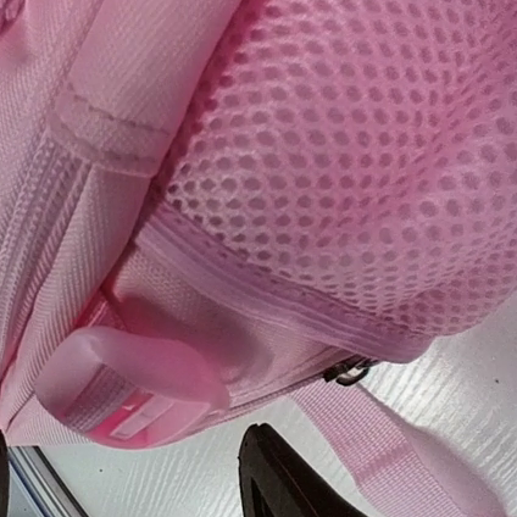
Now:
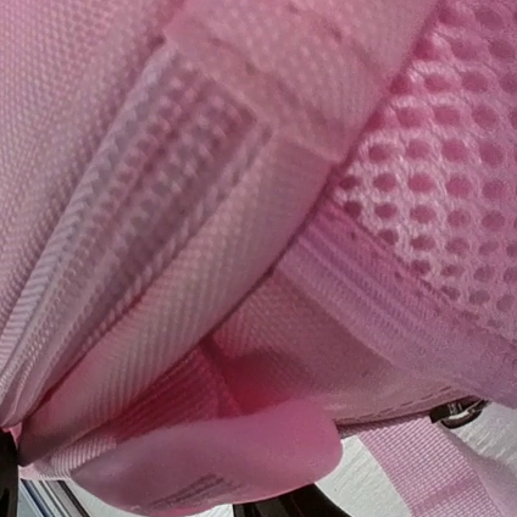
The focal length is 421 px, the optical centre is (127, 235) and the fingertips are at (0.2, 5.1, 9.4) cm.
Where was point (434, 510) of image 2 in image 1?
[374, 476]
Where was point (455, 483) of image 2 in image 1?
[391, 451]
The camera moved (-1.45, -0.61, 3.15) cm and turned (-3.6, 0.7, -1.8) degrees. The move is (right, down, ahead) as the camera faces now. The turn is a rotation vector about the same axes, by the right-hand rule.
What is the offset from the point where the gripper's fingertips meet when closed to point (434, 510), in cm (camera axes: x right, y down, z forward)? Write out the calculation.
In image 1: (374, 476)
Lens distortion: too large to triangulate
Estimated depth ≈ 9.4 cm
Right of the camera ≈ 10.3 cm
Down from the camera ≈ 9.3 cm
From the fingertips = (right, down, depth) − fingertips = (10.3, 9.3, 9.4) − (0.2, 5.1, 9.4) = (10.1, 4.2, 0.0) cm
If I closed now, would that point be between the fingertips? no
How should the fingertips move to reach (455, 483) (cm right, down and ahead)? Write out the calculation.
In image 1: (391, 451)
Lens distortion: too large to triangulate
Estimated depth ≈ 8.9 cm
Right of the camera ≈ 10.5 cm
Down from the camera ≈ 7.9 cm
From the fingertips = (right, down, depth) − fingertips = (10.5, 7.9, 8.9) − (0.2, 5.1, 9.4) = (10.3, 2.8, -0.5) cm
If I closed now, would that point be between the fingertips? no
